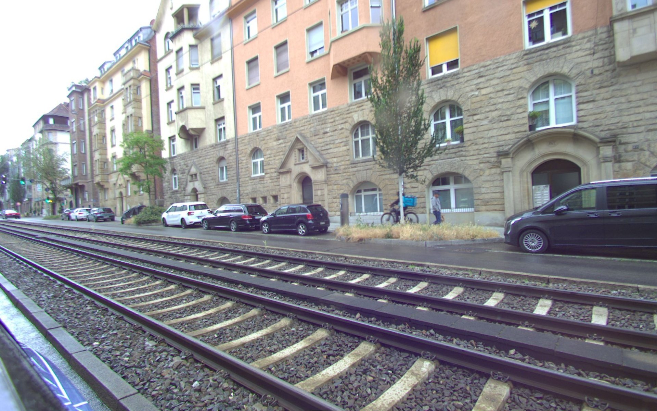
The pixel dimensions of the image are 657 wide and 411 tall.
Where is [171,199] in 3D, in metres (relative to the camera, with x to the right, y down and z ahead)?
(-14.92, -0.44, 33.48)

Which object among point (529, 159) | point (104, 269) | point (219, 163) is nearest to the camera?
point (104, 269)

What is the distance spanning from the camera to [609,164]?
463 inches

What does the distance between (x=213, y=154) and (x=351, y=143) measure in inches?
557

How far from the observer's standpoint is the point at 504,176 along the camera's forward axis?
46.0 ft

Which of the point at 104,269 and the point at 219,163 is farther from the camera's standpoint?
the point at 219,163

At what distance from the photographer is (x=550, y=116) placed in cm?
1334

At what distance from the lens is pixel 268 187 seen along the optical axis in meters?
23.9

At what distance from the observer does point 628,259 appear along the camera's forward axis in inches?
317

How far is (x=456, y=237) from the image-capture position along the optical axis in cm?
1160

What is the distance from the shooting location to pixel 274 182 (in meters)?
23.5

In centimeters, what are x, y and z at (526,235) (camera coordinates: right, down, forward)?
(572, 86, 961)

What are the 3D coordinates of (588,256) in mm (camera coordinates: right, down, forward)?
(6701, 1277, 8623)

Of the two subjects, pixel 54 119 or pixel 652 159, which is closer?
pixel 652 159

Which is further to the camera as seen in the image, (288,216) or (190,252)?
(288,216)

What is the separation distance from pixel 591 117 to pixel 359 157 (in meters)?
10.3

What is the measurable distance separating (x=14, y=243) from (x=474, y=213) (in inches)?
871

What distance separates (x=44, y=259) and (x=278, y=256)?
8128 mm

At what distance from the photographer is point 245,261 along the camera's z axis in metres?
9.81

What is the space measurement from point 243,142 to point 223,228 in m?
8.62

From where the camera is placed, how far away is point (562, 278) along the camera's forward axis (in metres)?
8.90

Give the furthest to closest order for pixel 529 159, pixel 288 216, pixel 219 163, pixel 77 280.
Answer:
pixel 219 163, pixel 288 216, pixel 529 159, pixel 77 280

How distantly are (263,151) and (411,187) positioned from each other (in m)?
11.6
